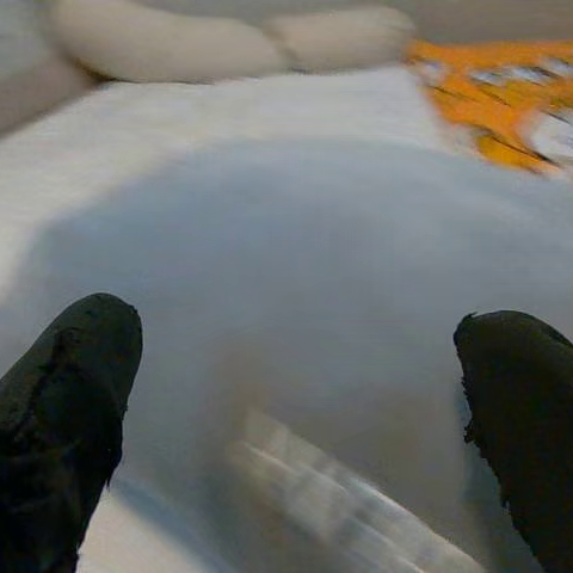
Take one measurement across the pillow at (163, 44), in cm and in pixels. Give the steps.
Actual span ≈ 46.8 cm
Endpoints: (57, 30), (284, 62)
Apparent span = √((284 - 57)² + (62 - 30)²) = 229 px
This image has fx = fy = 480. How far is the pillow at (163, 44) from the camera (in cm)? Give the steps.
Depth = focal length × actual span / apparent span = 480 × 46.8 / 229 = 98.1 cm
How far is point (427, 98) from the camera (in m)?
0.761
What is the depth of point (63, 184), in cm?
60.2
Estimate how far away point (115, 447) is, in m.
0.077
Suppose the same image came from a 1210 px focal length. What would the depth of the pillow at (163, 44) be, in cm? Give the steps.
Depth = focal length × actual span / apparent span = 1210 × 46.8 / 229 = 247.3 cm
